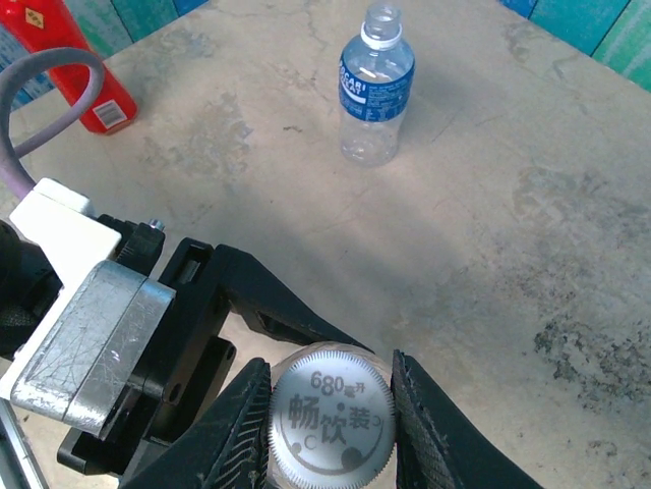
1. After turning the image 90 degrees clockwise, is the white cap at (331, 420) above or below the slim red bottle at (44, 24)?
Below.
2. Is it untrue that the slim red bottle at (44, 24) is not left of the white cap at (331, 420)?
Yes.
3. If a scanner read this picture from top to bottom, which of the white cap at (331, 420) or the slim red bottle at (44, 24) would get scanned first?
The slim red bottle.
